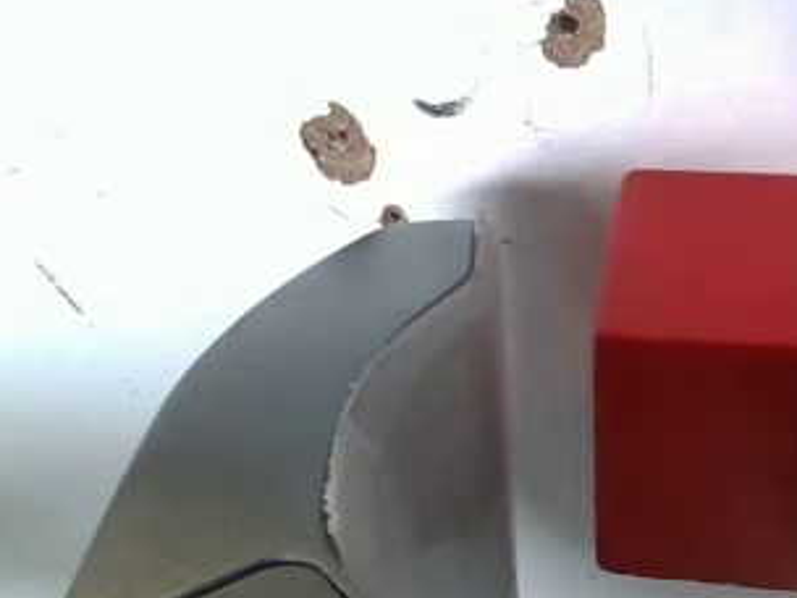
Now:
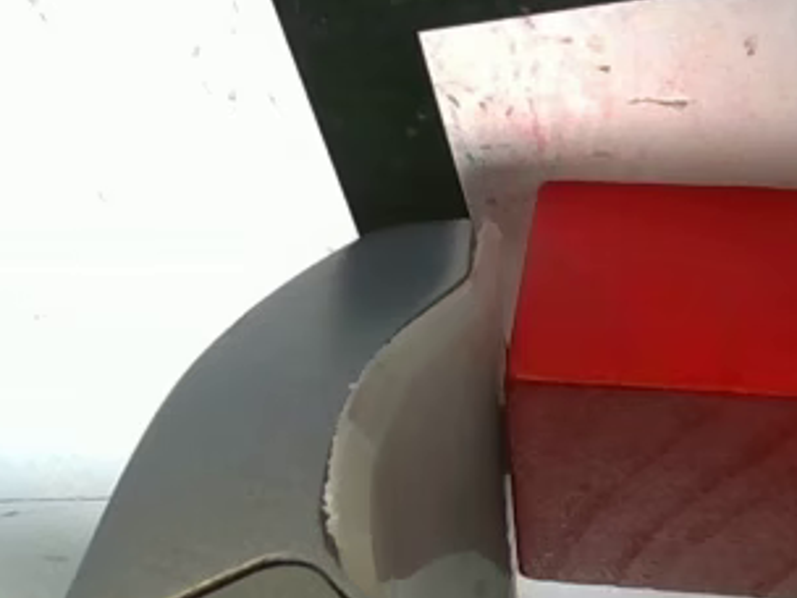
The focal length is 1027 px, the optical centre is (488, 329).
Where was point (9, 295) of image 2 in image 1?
out of view
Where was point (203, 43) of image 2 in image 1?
out of view
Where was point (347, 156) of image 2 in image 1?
out of view
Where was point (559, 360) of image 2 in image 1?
moved
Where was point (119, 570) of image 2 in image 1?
on the gripper
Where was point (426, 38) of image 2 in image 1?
out of view
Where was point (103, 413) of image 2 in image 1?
out of view
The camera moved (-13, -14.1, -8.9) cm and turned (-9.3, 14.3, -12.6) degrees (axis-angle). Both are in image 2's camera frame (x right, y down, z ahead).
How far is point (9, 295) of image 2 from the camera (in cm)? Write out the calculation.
Match in image 1: out of view, so can't triangulate
Depth by eye ≈ 17.8 cm
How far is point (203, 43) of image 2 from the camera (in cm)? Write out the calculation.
Match in image 1: out of view, so can't triangulate
Depth by eye ≈ 13.9 cm
